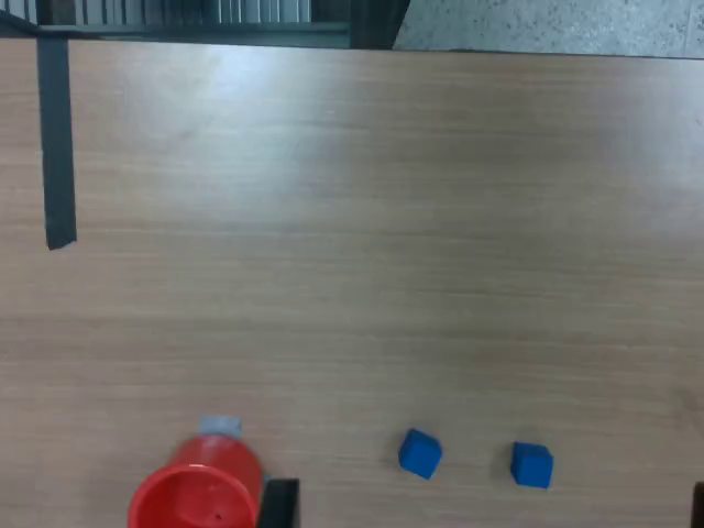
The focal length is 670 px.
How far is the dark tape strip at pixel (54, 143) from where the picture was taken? approx. 51.3 cm
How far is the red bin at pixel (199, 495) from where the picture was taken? approx. 55.2 cm
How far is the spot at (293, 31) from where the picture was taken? approx. 103.6 cm
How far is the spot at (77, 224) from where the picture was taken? approx. 52.3 cm
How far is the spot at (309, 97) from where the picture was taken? approx. 50.7 cm
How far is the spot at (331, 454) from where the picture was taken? approx. 55.4 cm
